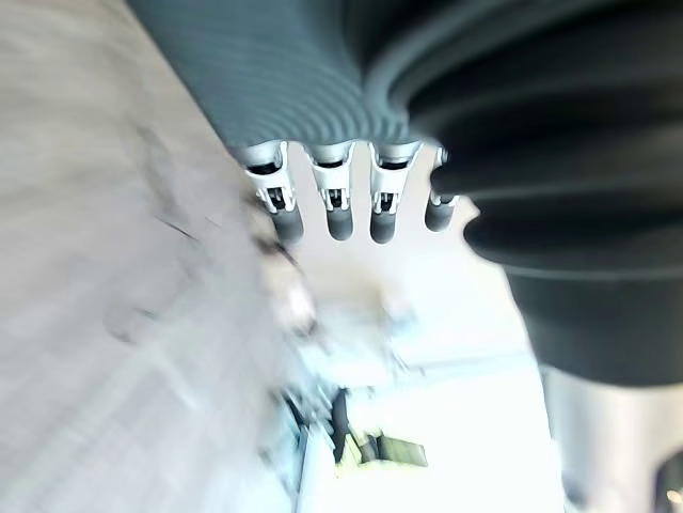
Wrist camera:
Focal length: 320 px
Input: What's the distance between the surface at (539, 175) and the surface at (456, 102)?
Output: 20 mm
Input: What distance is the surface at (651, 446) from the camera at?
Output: 123 mm
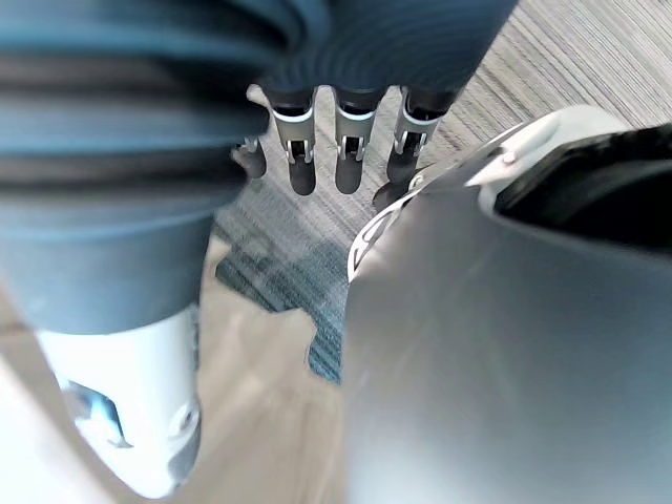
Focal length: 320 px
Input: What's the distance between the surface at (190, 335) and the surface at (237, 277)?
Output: 533 mm
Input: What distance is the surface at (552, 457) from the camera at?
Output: 69 mm
